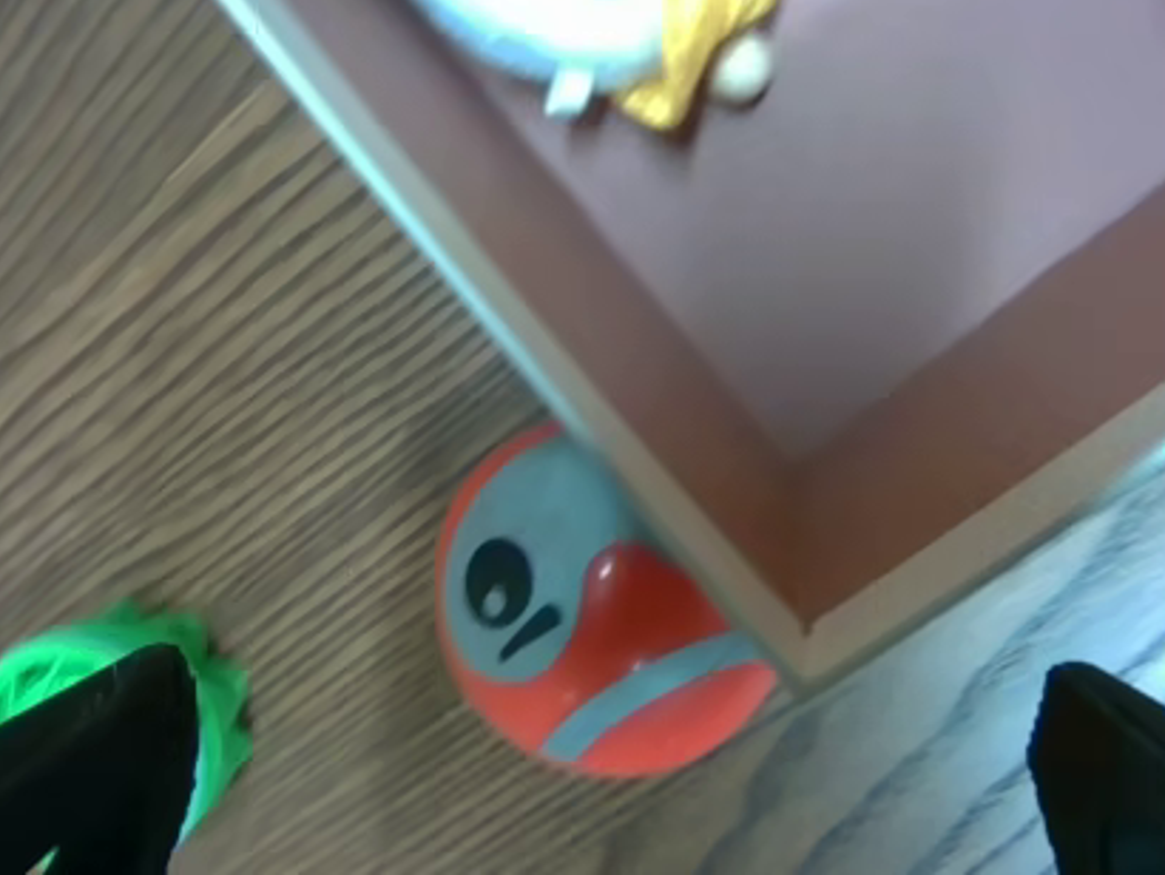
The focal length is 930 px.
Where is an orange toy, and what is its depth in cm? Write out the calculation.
Pixel: (606, 671)
Opposite edges: (460, 494), (685, 762)
Size in the image = √((685 − 460)² + (762 − 494)²) = 350 px
Real size ≈ 5.1 cm
Depth = focal length × real size ÷ size in the image = 930 × 5.1 ÷ 350 = 13.6 cm
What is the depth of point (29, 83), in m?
0.193
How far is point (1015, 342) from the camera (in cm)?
14.2
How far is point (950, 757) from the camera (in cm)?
17.6
